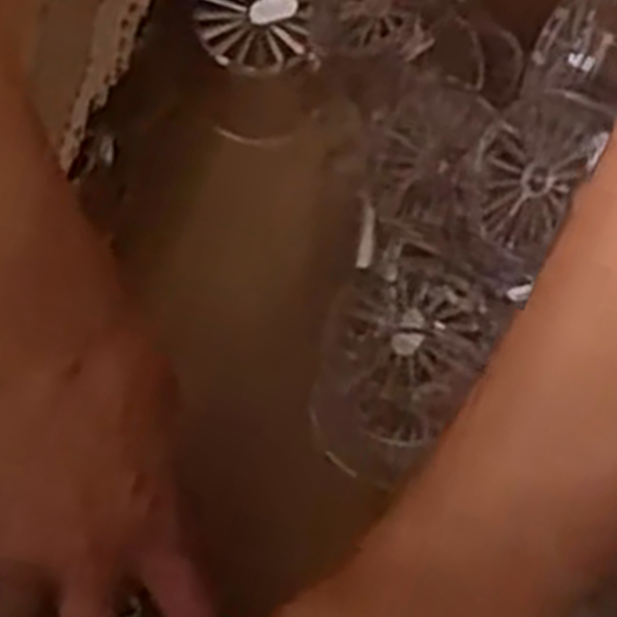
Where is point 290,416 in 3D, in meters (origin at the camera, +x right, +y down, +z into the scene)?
(-0.008, 0.048, 0.589)

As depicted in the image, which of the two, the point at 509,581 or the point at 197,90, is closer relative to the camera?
the point at 509,581

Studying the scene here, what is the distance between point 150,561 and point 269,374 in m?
0.204

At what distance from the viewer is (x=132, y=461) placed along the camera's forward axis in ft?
1.244

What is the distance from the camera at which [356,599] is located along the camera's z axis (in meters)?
0.321

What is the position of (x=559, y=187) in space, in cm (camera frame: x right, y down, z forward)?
(8.0, -3.9, 42.4)

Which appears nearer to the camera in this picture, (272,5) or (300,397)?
(272,5)

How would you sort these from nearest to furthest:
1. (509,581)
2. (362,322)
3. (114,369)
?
(509,581) < (114,369) < (362,322)

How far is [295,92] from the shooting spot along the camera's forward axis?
51.3 centimetres

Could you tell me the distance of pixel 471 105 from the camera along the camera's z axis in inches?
17.88

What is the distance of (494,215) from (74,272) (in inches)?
6.29

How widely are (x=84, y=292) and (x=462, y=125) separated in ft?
0.564

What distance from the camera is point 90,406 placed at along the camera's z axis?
36.4 cm

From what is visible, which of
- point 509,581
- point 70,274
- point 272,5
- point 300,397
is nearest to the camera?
point 509,581

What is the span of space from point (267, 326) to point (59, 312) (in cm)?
25.3

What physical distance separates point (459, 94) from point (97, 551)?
0.198 meters

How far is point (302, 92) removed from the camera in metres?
0.512

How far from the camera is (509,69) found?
18.97 inches

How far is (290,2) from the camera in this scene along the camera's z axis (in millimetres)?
497

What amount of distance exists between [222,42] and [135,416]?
175 mm

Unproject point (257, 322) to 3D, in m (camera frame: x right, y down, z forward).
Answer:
(-0.023, 0.006, 0.582)

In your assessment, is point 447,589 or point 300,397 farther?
point 300,397

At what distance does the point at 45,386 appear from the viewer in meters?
0.353
